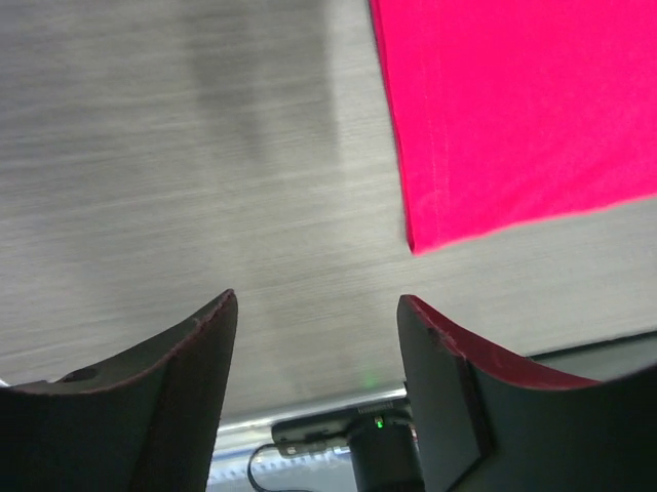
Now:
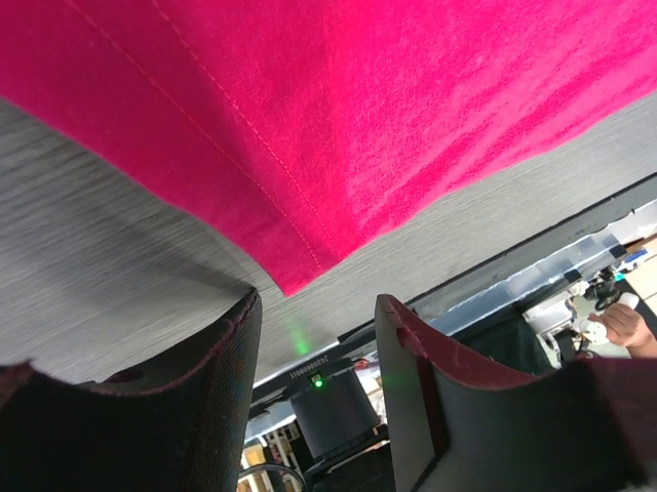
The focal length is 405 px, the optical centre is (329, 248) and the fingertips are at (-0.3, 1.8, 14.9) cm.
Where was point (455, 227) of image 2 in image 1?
[522, 277]
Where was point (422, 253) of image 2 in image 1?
[494, 294]
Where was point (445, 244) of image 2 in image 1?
[513, 295]
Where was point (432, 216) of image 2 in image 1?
[507, 252]
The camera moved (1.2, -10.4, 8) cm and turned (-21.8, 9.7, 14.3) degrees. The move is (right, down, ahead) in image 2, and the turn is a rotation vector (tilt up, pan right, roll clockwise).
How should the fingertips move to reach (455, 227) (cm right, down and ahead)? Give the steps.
In image 1: (522, 277)
Lens distortion: small
Without the rotation = (522, 277) rotated by (21.8, -9.7, -14.3) degrees = (435, 82)
Shift in y = 82 - 227 = -145 px
Pixels from centre = 82 - 248 = -166 px
Depth = (focal length * move down - pixels from centre * move ahead) / shift = (405 * (-10.4) - (-166) * 8) / (-145) = (-4212 - (-1328)) / (-145) = -2884 / (-145) = 19.9 cm
Right of the camera = (x - centre x) * depth / focal length = (455 - 329) * 19.9 / 405 = 6.2 cm
Down from the camera = (y - centre y) * depth / focal length = (227 - 248) * 19.9 / 405 = -1.0 cm
From the fingertips = (right, down, depth) - fingertips = (6.2, -1.0, 19.9) - (-0.3, 1.8, 14.9) = (6.5, -2.8, 5.0) cm
Is that point where the fingertips would close? no
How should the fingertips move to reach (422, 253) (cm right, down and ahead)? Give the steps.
In image 1: (494, 294)
Lens distortion: small
Without the rotation = (494, 294) rotated by (21.8, -9.7, -14.3) degrees = (411, 106)
Shift in y = 106 - 253 = -147 px
Pixels from centre = 106 - 248 = -142 px
Depth = (focal length * move down - pixels from centre * move ahead) / shift = (405 * (-10.4) - (-142) * 8) / (-147) = (-4212 - (-1136)) / (-147) = -3076 / (-147) = 20.9 cm
Right of the camera = (x - centre x) * depth / focal length = (422 - 329) * 20.9 / 405 = 4.8 cm
Down from the camera = (y - centre y) * depth / focal length = (253 - 248) * 20.9 / 405 = 0.3 cm
From the fingertips = (right, down, depth) - fingertips = (4.8, 0.3, 20.9) - (-0.3, 1.8, 14.9) = (5.1, -1.5, 6.0) cm
Is that point where the fingertips would close? no
